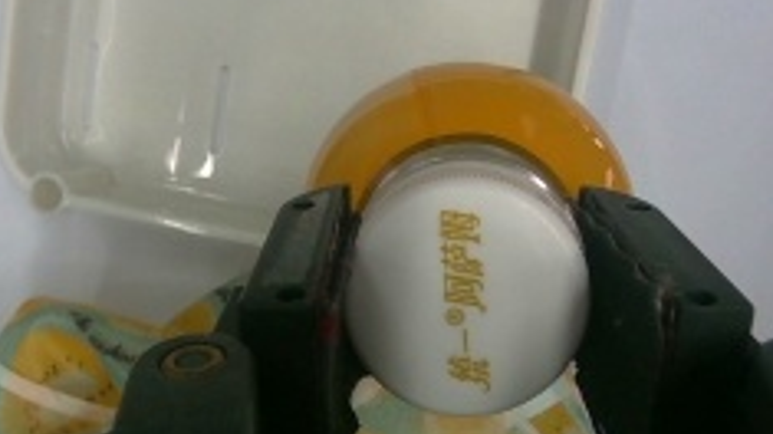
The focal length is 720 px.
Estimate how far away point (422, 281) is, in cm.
9.1
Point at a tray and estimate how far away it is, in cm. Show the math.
Position in the image: (103, 182)
Edges: (1, 37), (567, 37)
Span in the image = 567 - 1 = 566 px
Physical span ≈ 20.6 cm
Distance = focal length × physical span / span in the image = 720 × 20.6 / 566 = 26.2 cm
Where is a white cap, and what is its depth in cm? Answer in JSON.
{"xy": [465, 300], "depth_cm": 9.1}
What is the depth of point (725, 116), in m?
0.272
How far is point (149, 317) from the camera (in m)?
0.307
